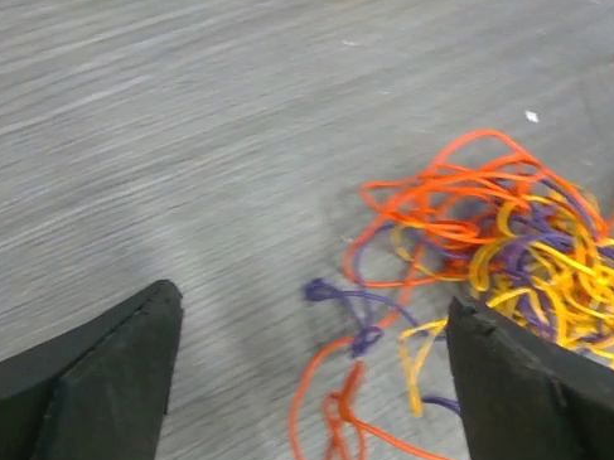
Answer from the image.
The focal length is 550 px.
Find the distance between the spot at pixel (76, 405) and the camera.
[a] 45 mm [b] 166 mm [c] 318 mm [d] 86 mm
d
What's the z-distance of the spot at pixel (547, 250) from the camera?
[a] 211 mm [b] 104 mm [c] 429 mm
a
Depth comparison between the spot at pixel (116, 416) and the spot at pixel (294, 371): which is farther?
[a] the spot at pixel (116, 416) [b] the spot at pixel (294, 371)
b
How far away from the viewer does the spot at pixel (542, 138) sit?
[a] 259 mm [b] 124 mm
a
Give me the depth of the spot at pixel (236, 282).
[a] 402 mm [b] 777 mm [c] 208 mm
c
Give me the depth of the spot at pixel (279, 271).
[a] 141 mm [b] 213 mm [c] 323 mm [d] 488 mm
b
